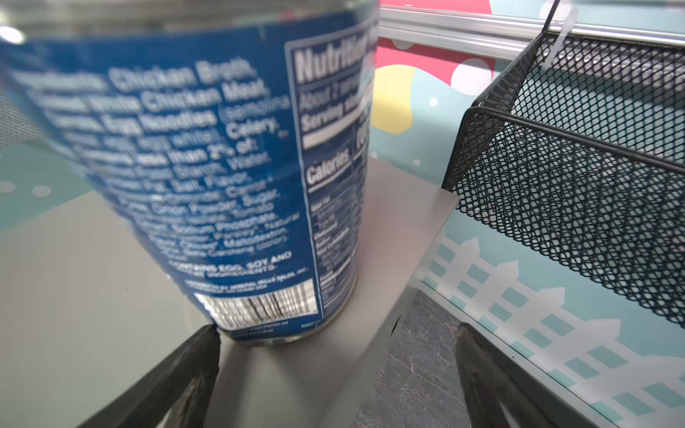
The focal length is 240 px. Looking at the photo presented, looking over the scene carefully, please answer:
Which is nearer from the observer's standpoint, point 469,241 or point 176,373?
point 176,373

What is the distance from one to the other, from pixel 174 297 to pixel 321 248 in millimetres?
97

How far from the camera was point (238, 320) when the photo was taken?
83 mm

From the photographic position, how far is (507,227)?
0.18m

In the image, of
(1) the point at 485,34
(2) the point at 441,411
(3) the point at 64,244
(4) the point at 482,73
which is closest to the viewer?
(3) the point at 64,244

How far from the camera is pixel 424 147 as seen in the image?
1.271 ft

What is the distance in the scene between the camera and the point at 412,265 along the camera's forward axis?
0.13m

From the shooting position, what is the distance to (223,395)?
9.2cm

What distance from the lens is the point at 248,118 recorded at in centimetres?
4.1

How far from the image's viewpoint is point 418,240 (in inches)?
5.71

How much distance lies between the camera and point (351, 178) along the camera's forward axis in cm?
6.5

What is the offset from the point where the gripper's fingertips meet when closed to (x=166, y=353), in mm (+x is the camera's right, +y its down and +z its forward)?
(-72, 10, 9)

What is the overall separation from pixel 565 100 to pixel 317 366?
12.25 inches

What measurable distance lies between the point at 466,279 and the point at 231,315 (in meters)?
0.47

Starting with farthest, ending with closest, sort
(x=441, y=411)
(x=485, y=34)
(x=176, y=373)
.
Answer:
(x=441, y=411)
(x=485, y=34)
(x=176, y=373)

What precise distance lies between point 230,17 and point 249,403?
112mm

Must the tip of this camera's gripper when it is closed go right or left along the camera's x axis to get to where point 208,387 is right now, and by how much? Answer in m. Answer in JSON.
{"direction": "left", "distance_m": 0.046}

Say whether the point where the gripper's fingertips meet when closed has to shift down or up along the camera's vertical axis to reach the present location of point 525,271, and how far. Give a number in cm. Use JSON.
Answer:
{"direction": "down", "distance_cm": 4.5}

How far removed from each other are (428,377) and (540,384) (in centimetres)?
41.2

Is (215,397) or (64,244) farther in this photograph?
(64,244)

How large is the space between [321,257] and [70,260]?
0.513 ft

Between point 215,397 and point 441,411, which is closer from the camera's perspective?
point 215,397

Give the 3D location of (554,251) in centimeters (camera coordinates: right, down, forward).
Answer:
(14.7, 3.0, 16.1)

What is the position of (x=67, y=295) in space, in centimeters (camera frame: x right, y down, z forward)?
(-13.5, 4.3, 12.0)

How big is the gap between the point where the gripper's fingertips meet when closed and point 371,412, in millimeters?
369

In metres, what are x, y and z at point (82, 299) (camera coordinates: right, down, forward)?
(-0.126, 0.044, 0.119)

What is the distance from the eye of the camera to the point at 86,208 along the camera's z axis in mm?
161
